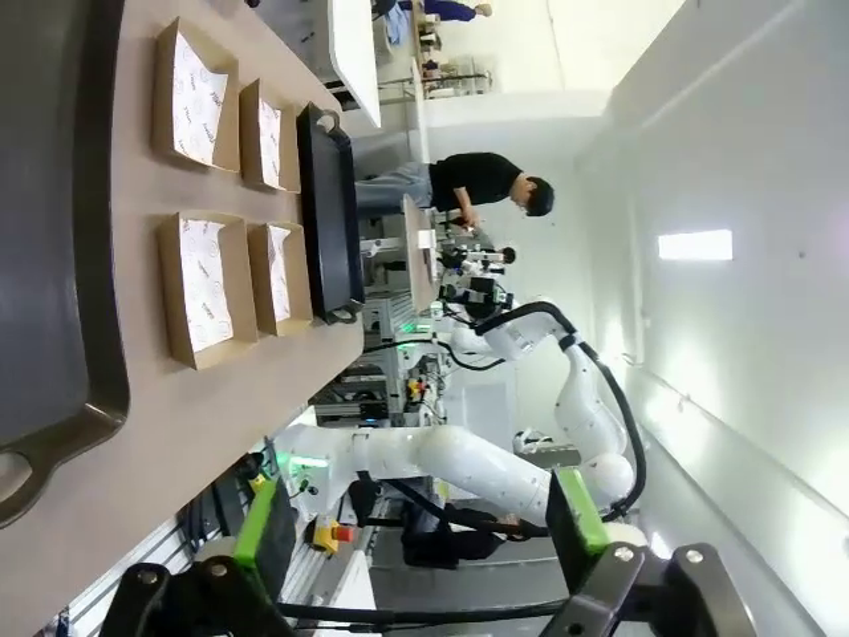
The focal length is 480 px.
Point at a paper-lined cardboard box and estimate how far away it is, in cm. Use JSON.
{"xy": [287, 251], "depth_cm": 69.1}
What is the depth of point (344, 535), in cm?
106.2
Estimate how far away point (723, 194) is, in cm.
235.9
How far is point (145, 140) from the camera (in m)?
0.356
